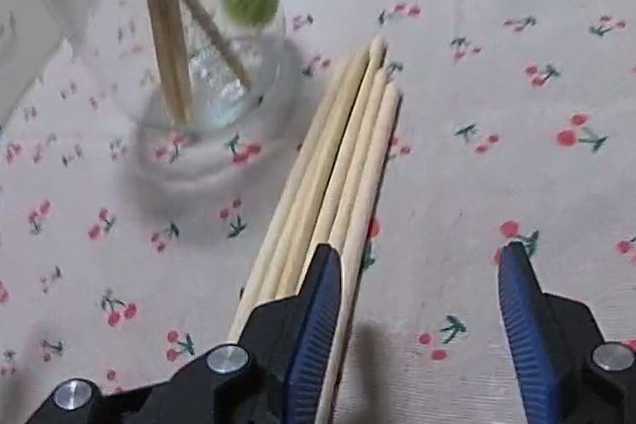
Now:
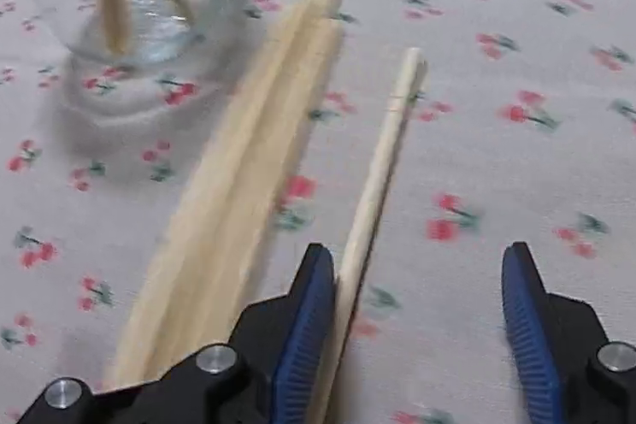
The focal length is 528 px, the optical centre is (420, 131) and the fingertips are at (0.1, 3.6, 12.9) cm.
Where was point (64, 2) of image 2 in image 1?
[125, 78]
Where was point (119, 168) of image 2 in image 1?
[194, 228]
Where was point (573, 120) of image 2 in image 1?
[619, 136]
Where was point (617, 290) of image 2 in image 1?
out of view
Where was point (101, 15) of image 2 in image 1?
[163, 88]
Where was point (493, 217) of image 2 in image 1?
[550, 237]
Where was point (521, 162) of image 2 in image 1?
[573, 182]
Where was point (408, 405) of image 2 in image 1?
out of view
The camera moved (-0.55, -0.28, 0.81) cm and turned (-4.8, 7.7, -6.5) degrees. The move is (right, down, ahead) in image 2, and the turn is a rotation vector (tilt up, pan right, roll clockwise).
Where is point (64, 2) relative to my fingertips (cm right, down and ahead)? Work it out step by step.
In image 1: (125, 78)
Lens distortion: too large to triangulate
Estimated depth ≈ 14.6 cm
Right of the camera ≈ -12.2 cm
Down from the camera ≈ -4.4 cm
Offset = (right, down, depth) - fingertips = (-12.2, -4.4, 14.6) - (0.1, 3.6, 12.9) = (-12.3, -8.0, 1.7) cm
Between the fingers? no
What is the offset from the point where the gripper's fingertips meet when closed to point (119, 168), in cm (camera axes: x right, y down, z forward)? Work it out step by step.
In image 1: (194, 228)
Lens distortion: too large to triangulate
Estimated depth ≈ 15.5 cm
Right of the camera ≈ -10.1 cm
Down from the camera ≈ 1.2 cm
Offset = (right, down, depth) - fingertips = (-10.1, 1.2, 15.5) - (0.1, 3.6, 12.9) = (-10.2, -2.4, 2.6) cm
Between the fingers? no
